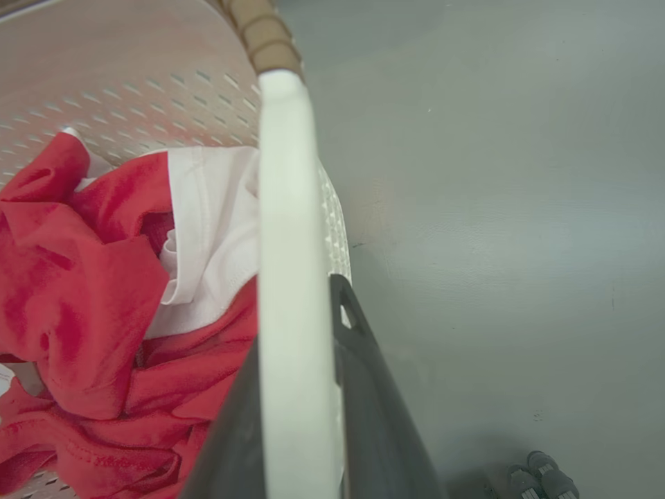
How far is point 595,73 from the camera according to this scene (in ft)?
0.965

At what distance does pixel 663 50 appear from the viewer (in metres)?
0.291

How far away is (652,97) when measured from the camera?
0.288 m

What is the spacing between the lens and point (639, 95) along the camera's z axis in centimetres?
28.9

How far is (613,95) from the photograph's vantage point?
29.1 centimetres
